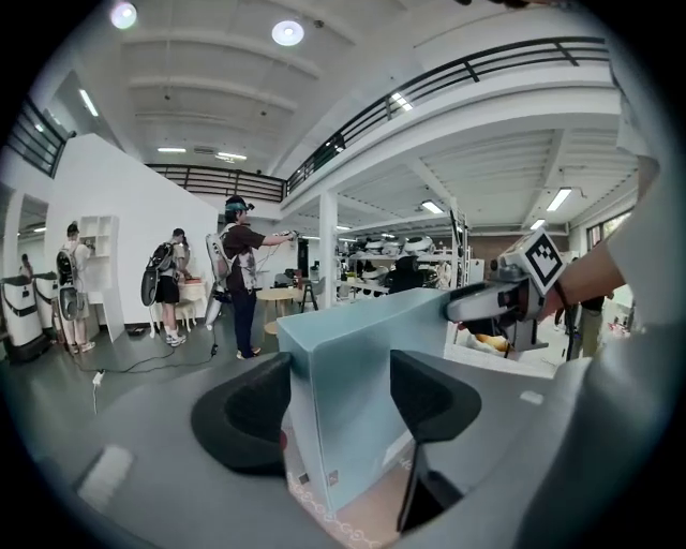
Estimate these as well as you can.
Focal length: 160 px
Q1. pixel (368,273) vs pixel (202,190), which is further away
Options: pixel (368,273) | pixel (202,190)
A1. pixel (202,190)

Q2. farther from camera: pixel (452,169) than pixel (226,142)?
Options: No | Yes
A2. No

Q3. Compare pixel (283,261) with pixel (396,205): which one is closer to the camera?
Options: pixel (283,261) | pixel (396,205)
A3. pixel (396,205)

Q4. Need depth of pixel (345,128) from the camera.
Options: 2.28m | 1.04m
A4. 2.28m

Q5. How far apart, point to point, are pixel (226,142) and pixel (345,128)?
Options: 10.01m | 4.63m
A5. 4.63m

